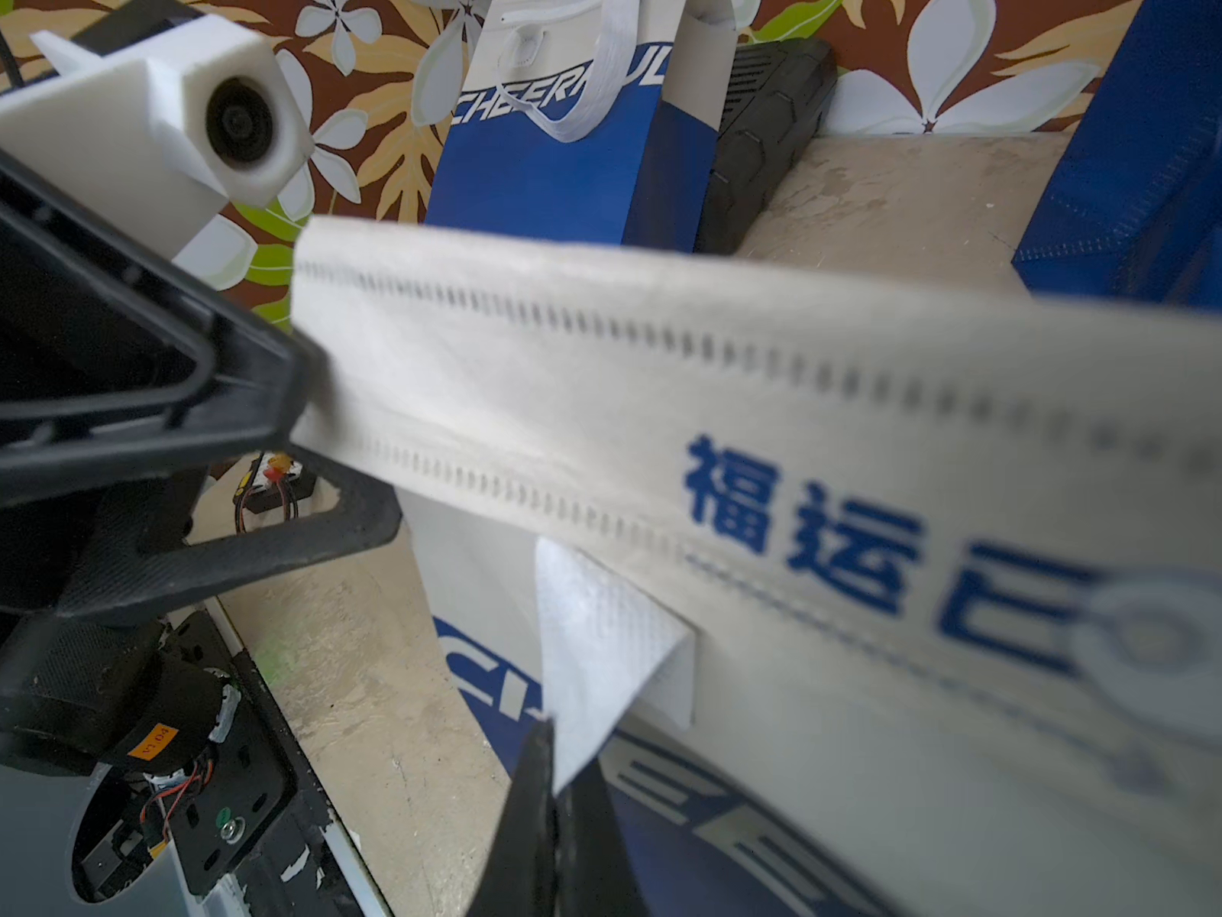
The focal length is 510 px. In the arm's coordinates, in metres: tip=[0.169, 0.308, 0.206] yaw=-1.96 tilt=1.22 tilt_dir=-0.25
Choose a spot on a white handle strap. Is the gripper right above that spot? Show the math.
White handle strap: pixel (570, 128)
Going straight down, the gripper lands at: (699, 874)
Offset right in the image: about 0.004 m
Offset up in the image: about 0.360 m
Image right, in the arm's axes = (cos(yaw), sin(yaw)) = (cos(-1.96), sin(-1.96)) = (-0.379, -0.925)
Image up, in the arm's axes = (-sin(yaw), cos(yaw)) = (0.925, -0.379)
Move = offset right * image right + offset up * image up = 0.004 * (-0.379, -0.925) + 0.360 * (0.925, -0.379) = (0.331, -0.140) m
Target = tip + move = (0.169, 0.308) + (0.331, -0.140) = (0.500, 0.168) m
Distance to move = sqrt(0.331^2 + (-0.140)^2) = 0.359 m
Lined up (within 0.02 m)? 0.359 >= 0.02, so no
